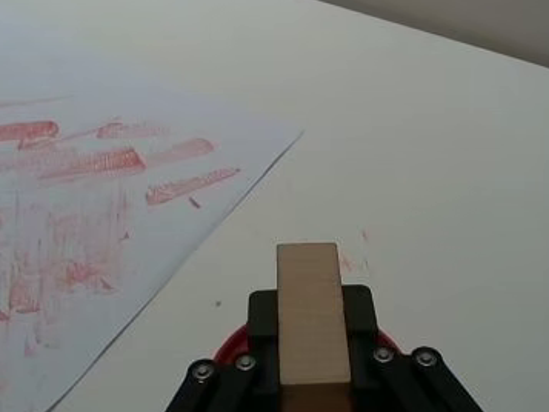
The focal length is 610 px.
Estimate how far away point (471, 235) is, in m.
0.237
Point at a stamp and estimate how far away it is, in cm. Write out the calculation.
Position in the image: (309, 320)
Endpoints: (278, 338), (346, 335)
Apparent size = √((346 - 278)² + (338 - 335)²) = 68 px
Actual size ≈ 1.7 cm
Depth = focal length × actual size / apparent size = 610 × 1.7 / 68 = 15.2 cm
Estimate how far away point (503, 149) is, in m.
0.275
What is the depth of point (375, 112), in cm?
29.2
